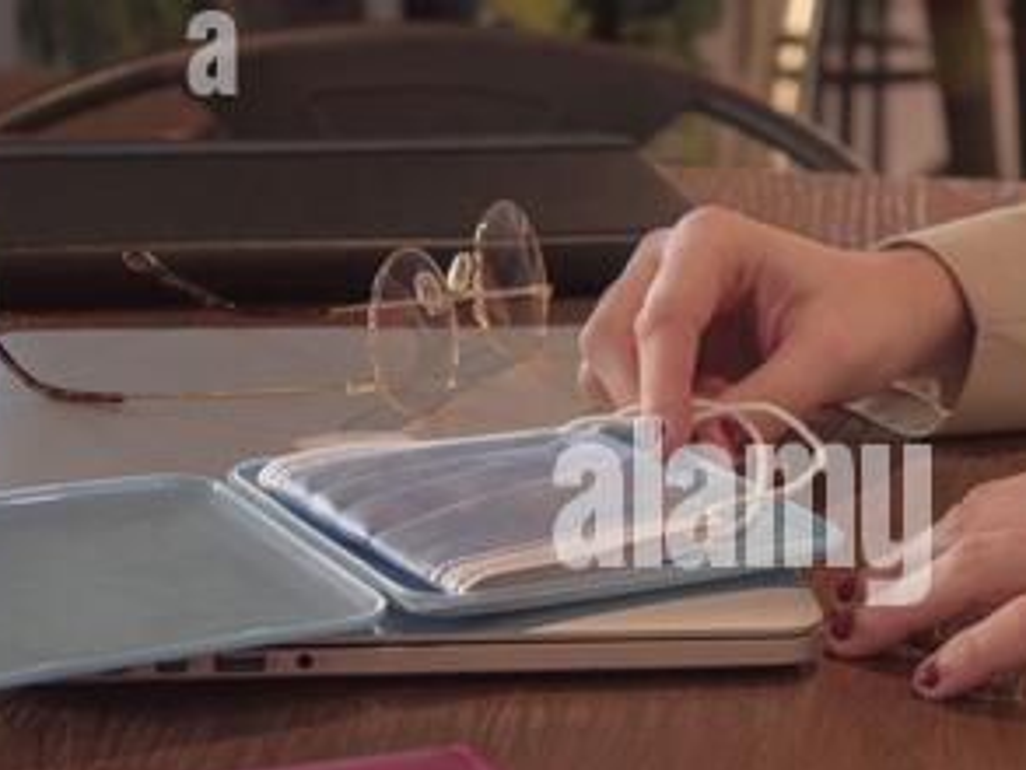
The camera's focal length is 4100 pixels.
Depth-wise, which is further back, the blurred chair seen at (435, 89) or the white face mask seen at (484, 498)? The blurred chair
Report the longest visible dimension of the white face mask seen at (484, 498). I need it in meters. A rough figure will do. Roughly 0.2 m
